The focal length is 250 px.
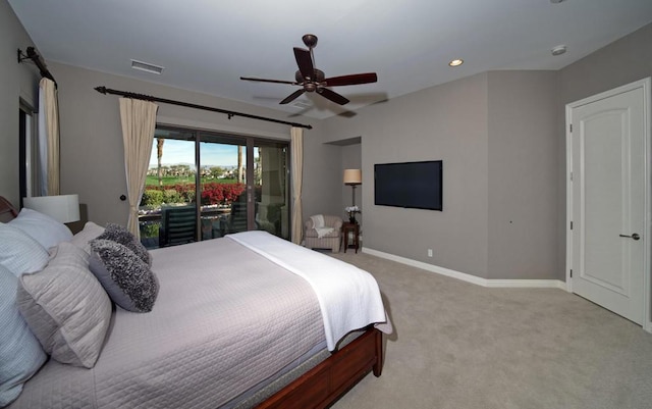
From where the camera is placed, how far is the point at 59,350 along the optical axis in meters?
0.89

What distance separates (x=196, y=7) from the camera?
6.95 ft

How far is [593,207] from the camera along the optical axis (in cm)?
284

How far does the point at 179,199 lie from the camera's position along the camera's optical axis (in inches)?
161

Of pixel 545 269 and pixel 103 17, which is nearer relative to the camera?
pixel 103 17

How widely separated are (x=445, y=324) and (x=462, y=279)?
1.37 m

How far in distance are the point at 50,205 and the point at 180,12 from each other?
80.9 inches

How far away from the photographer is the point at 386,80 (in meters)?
3.58

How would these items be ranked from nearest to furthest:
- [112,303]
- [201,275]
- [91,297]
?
[91,297]
[112,303]
[201,275]

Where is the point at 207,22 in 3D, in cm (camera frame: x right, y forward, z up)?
(-112, 232, 171)

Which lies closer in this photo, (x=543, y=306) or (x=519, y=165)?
(x=543, y=306)

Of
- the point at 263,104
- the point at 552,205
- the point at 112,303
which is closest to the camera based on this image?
the point at 112,303

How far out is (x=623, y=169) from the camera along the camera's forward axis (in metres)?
2.53

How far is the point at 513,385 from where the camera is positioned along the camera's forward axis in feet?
5.61

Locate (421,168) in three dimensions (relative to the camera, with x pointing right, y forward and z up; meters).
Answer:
(1.55, 3.99, 0.58)

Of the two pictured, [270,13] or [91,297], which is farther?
[270,13]

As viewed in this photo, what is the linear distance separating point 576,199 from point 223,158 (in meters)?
5.21

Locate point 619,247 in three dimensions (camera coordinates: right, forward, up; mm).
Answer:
(3087, 2584, -449)

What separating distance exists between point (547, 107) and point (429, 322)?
318 cm

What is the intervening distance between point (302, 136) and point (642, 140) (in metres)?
4.69

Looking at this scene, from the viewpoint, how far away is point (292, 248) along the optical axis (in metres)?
2.36

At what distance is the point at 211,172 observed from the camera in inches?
171

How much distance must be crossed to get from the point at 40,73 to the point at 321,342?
4.11 m
